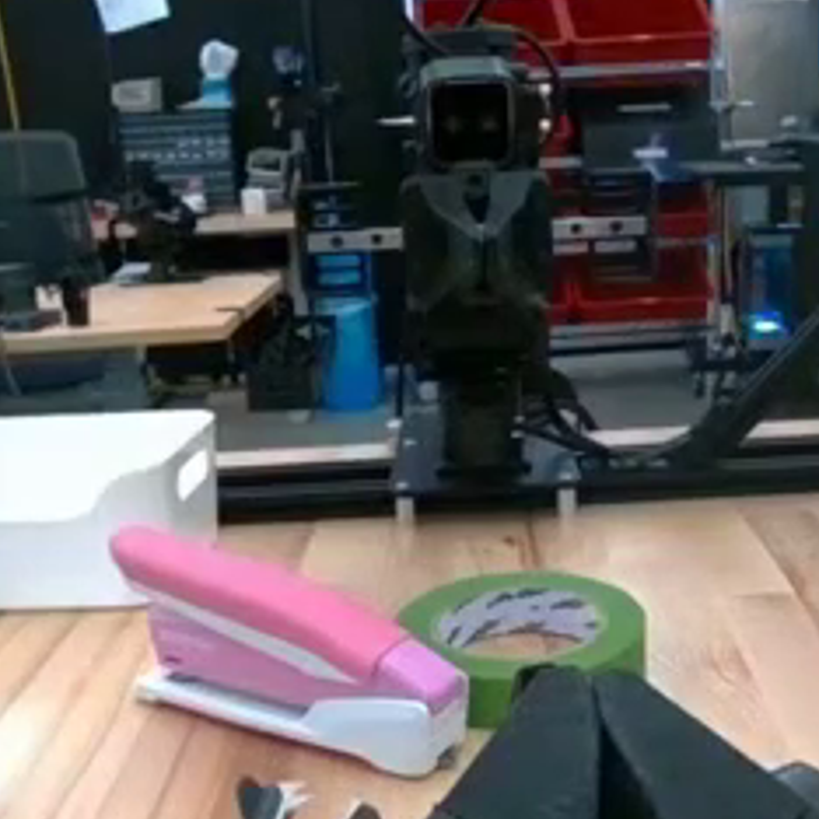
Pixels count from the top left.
Test: the pink stapler width greater than 10cm? Write 1 for yes and 0 for no. 0
depth of the pink stapler 47.3cm
